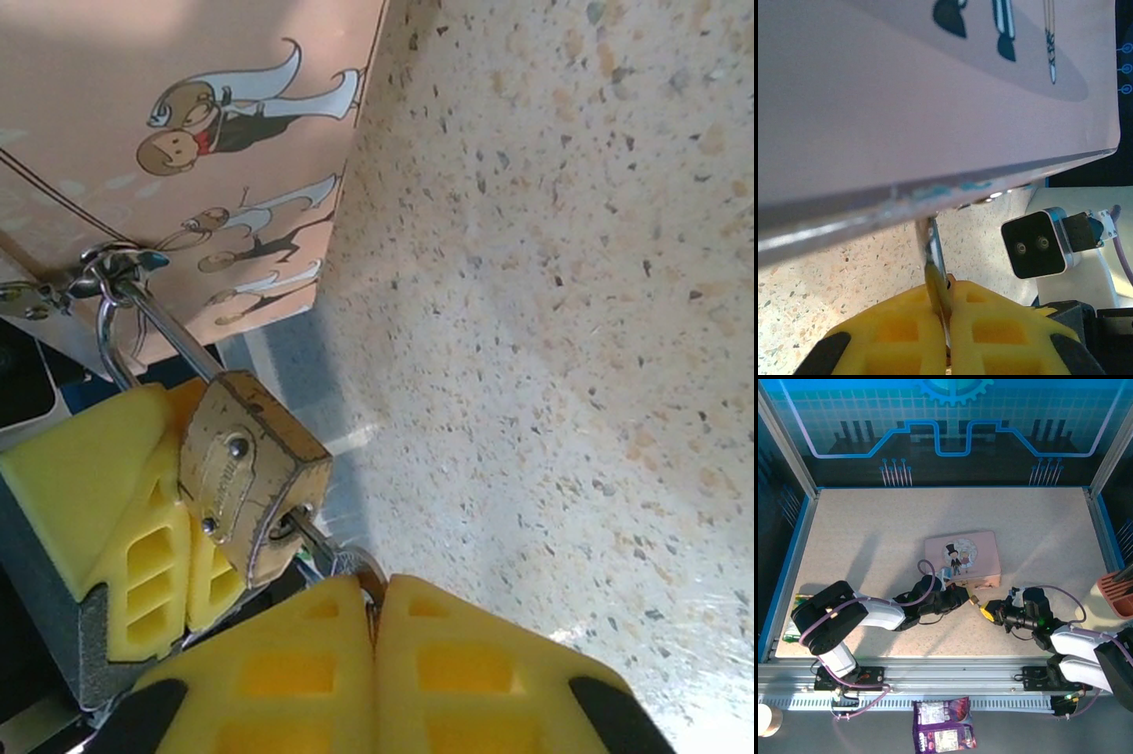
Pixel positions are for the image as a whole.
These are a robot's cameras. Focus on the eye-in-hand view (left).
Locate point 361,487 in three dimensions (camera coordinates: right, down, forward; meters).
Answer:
(-0.008, 0.058, 0.319)

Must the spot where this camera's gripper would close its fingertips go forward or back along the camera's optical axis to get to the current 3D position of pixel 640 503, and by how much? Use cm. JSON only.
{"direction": "forward", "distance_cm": 2.6}

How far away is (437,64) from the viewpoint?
0.126m

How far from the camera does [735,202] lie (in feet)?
0.260

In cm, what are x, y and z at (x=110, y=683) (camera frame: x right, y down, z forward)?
(-5.8, 6.7, 13.1)

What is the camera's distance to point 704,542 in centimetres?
10.6

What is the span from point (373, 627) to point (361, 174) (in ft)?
0.451

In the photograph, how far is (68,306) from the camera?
142 mm

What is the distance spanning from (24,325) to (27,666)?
82 mm

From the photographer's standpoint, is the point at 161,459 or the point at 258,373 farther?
the point at 258,373

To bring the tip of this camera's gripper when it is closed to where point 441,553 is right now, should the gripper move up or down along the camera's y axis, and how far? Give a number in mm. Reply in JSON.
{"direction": "down", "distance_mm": 33}

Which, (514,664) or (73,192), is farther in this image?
(73,192)

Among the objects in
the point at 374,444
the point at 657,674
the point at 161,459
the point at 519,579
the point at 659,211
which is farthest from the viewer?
the point at 374,444

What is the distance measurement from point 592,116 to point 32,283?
0.362 ft

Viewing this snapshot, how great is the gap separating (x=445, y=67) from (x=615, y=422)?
0.078 m

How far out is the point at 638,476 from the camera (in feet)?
0.382

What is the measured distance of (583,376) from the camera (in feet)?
0.395

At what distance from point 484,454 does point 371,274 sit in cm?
7.0

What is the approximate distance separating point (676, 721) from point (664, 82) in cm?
12.9

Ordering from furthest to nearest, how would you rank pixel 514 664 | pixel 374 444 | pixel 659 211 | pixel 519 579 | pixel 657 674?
pixel 374 444
pixel 519 579
pixel 657 674
pixel 659 211
pixel 514 664

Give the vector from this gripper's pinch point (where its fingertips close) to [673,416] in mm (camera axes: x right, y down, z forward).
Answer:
(49, -29, 10)

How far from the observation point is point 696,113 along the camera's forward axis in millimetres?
80

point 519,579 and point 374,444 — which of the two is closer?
point 519,579

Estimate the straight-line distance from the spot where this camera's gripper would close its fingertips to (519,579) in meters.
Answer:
0.102

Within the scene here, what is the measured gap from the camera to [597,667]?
65 mm

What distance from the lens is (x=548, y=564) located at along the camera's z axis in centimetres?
16.2

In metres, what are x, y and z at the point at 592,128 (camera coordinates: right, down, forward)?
(0.034, -0.039, 0.096)
